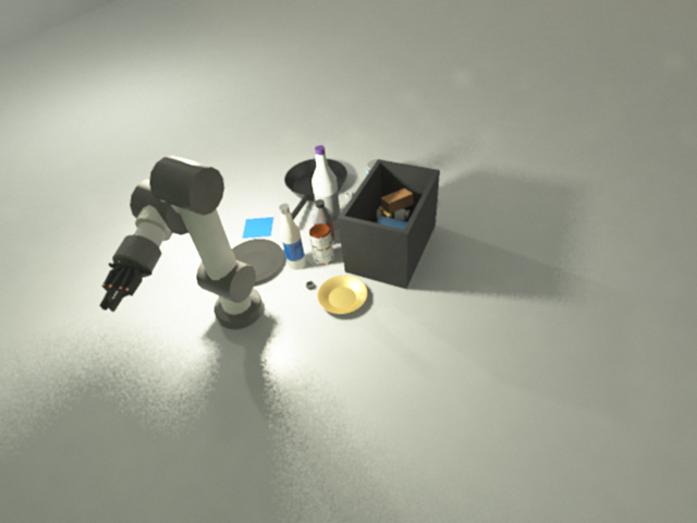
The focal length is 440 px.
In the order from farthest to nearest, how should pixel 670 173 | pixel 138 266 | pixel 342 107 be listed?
pixel 342 107 → pixel 670 173 → pixel 138 266

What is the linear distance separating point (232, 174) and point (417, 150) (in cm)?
76.0

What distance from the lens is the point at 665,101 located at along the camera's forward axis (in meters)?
1.898

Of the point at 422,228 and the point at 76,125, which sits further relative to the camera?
the point at 76,125

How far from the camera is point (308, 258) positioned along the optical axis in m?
1.406

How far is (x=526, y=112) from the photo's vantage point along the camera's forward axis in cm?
193.0

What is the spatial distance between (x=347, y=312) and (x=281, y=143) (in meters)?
1.007

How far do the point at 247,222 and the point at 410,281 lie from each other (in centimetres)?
62.6

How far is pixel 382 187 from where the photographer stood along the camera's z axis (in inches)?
56.40

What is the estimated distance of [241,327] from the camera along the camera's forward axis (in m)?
1.224

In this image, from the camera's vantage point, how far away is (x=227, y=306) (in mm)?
1205

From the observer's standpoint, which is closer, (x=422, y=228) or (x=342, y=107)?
(x=422, y=228)

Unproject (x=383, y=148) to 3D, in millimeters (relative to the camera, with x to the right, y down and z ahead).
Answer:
(147, -469, 1822)

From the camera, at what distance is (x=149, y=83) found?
8.203ft

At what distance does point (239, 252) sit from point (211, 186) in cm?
51.3

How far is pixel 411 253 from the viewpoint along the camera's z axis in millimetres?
1221

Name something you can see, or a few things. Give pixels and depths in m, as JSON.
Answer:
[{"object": "tile", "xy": [257, 228], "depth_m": 1.525}, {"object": "plate", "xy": [342, 294], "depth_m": 1.285}, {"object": "box", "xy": [396, 201], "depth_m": 1.325}, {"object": "bottle", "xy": [291, 240], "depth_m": 1.283}]

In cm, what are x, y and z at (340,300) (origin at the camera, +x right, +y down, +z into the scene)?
(-2.4, 11.2, 127.1)
